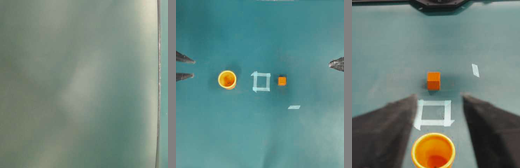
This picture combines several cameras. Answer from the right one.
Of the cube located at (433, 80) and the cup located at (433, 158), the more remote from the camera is the cube.
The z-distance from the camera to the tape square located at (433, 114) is 45 centimeters.
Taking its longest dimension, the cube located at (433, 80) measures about 4 centimeters.
